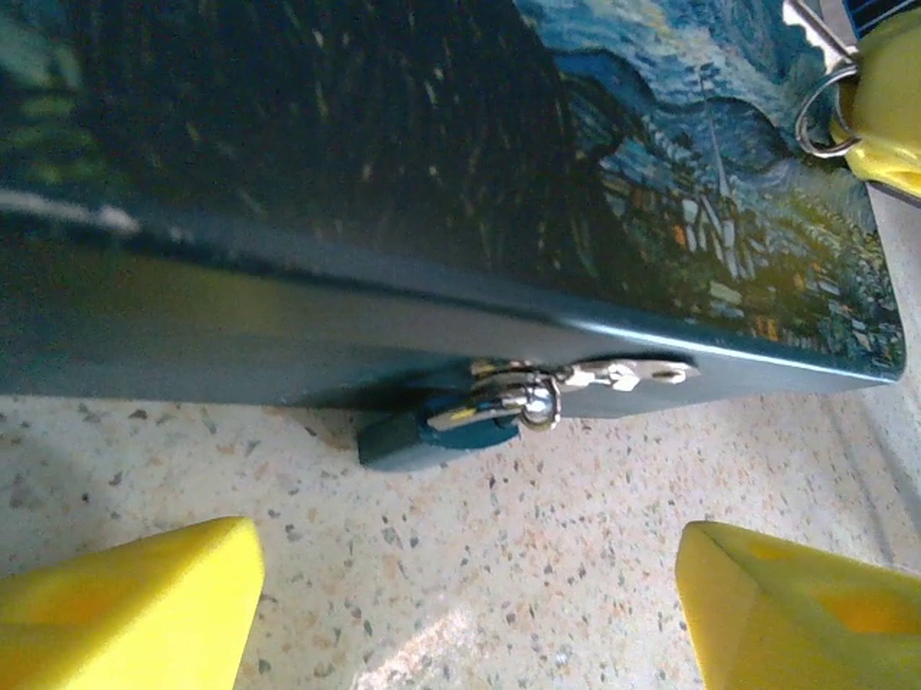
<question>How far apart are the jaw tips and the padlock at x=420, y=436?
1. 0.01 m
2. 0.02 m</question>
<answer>2</answer>
